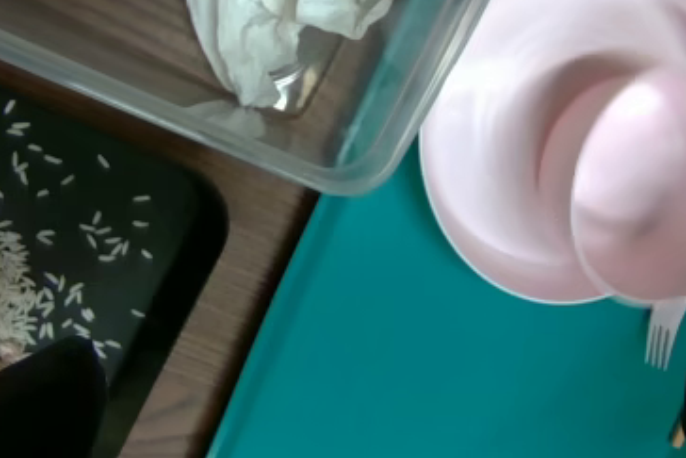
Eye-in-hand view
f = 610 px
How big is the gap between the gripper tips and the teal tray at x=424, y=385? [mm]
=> 250 mm
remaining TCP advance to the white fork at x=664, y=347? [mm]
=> 208 mm
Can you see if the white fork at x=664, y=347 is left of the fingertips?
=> no
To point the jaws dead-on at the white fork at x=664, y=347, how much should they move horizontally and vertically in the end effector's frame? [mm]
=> 162 mm right, 194 mm down
